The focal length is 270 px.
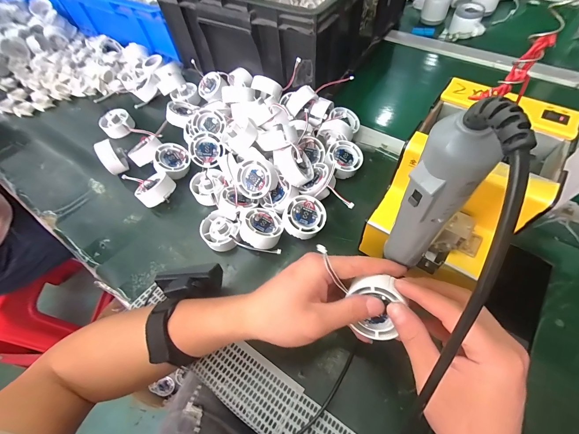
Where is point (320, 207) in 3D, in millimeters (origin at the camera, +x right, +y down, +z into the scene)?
(42, -12, 365)

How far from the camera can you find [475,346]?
18.6cm

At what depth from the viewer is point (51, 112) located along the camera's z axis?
0.59 metres

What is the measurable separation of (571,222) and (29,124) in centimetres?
96.4

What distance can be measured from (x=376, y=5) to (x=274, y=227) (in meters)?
0.51

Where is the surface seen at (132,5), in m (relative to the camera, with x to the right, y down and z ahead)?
(-0.317, -0.427, 0.551)

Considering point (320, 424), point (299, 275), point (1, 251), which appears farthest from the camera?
point (1, 251)

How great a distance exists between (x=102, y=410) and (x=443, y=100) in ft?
4.15

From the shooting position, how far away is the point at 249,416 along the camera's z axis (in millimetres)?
276

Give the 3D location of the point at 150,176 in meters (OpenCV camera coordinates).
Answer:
(-0.220, -0.064, 0.433)

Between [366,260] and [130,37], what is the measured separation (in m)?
0.78

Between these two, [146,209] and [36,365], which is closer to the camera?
[36,365]

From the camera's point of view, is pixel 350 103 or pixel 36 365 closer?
pixel 36 365

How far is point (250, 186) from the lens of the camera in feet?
1.24

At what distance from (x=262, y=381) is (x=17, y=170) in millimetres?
596

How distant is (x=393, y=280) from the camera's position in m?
0.23

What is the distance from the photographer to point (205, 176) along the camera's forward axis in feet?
1.37

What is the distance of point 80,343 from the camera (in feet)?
0.93

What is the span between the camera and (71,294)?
1291 millimetres

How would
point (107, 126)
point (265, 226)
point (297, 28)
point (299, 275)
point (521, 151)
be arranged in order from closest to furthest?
1. point (521, 151)
2. point (299, 275)
3. point (265, 226)
4. point (297, 28)
5. point (107, 126)

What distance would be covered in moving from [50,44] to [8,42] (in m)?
0.08

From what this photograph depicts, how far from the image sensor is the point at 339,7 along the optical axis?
40.9cm

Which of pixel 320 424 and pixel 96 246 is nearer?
pixel 320 424
